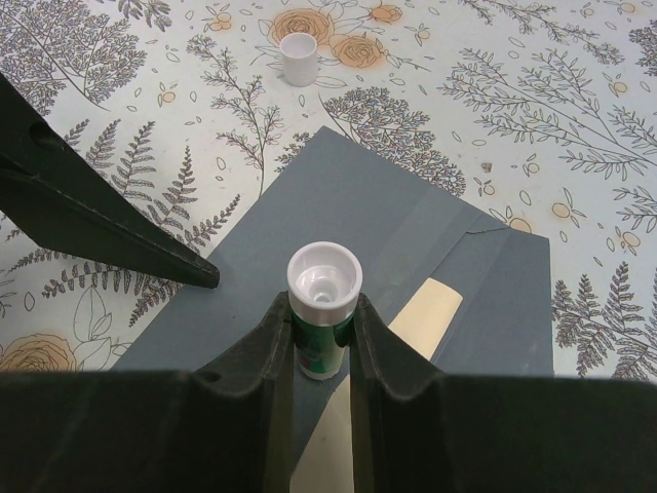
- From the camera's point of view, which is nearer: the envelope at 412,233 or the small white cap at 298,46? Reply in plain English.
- Between the small white cap at 298,46 and the envelope at 412,233, the nearer to the camera turns out to be the envelope.
